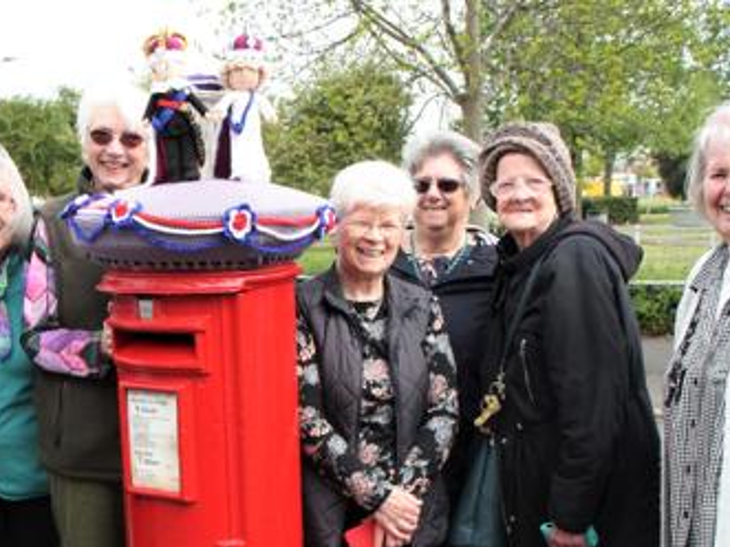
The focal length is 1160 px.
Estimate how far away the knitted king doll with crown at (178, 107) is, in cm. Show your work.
Opposite edges: (172, 30), (179, 182)
Real size ≈ 37.6 cm
Apparent size = √((179 - 172)² + (182 - 30)²) = 152 px
Distance from the camera = focal length · real size / apparent size = 1160 · 37.6 / 152 = 286.9 cm
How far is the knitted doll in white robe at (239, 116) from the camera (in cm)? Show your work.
Opposite edges: (246, 33), (237, 179)
Real size ≈ 36.7 cm
Apparent size = √((246 - 237)² + (179 - 33)²) = 146 px
Distance from the camera = focal length · real size / apparent size = 1160 · 36.7 / 146 = 291.6 cm
